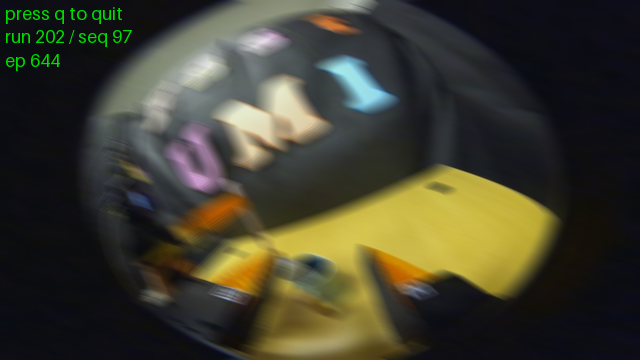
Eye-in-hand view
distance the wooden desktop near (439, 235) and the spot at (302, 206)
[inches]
19.2
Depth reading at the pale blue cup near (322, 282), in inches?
7.5
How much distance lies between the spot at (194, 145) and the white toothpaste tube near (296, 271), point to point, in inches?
26.6
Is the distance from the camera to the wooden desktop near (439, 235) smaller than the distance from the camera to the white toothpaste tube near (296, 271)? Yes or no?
No
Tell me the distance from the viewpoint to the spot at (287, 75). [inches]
18.0
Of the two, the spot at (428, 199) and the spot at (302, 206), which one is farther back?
spot at (302, 206)
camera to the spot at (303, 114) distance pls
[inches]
19.7
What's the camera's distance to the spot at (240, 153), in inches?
21.2
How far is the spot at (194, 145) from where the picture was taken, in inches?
20.0
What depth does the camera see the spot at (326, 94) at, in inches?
19.0
